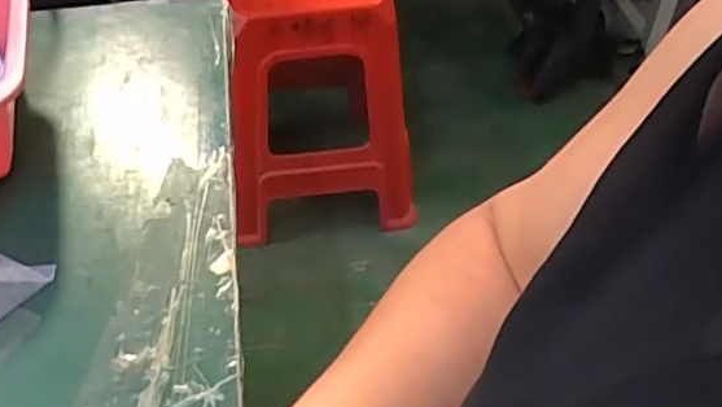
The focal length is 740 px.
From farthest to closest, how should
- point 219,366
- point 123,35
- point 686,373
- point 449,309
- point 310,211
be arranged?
1. point 310,211
2. point 123,35
3. point 219,366
4. point 449,309
5. point 686,373

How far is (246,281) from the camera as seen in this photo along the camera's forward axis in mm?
1379

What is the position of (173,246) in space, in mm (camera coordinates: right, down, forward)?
(-117, 27, 451)

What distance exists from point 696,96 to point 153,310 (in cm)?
29.9

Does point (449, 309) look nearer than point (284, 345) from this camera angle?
Yes

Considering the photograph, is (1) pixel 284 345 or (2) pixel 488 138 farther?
(2) pixel 488 138

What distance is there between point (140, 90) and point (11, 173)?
125 mm

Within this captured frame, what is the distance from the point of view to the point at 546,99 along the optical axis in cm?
191.8

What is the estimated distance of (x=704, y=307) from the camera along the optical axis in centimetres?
19.9

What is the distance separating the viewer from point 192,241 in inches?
17.94

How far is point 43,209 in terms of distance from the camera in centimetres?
46.9

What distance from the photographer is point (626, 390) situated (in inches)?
7.95

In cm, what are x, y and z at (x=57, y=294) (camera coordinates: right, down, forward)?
(-17.9, 5.4, 42.2)

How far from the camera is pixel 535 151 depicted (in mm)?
1869

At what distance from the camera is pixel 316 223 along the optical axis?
59.30 inches

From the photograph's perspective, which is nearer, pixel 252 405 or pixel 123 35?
pixel 123 35

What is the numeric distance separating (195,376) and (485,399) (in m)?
0.184

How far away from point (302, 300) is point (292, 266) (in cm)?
7.5

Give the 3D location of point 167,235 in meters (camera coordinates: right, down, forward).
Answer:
(-0.122, 0.020, 0.457)

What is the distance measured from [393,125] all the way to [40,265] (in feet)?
3.447

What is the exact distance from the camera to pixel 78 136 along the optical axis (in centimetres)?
53.0

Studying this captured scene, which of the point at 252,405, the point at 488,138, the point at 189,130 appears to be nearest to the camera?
the point at 189,130

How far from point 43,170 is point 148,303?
159mm
